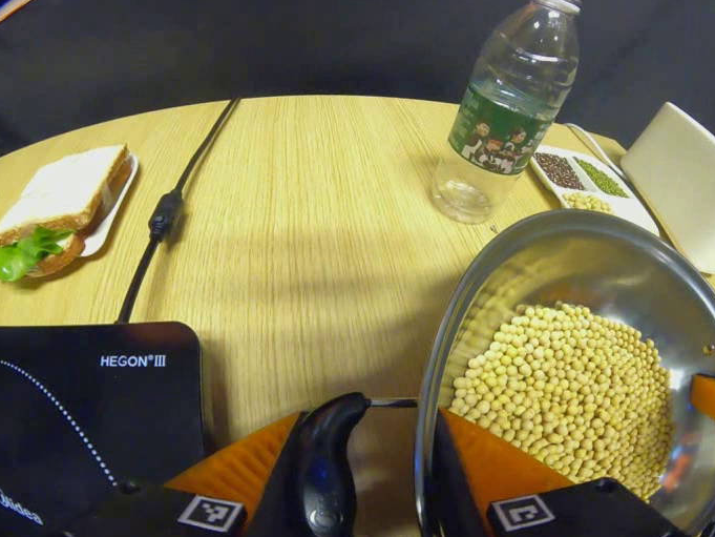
In this image, the depth of the table @ x=301, y=210 is roughly 222 mm.
The camera is separated from the surface at x=280, y=81 by 355 mm.
Measured from the camera, the surface at x=539, y=366 is 165 mm away.
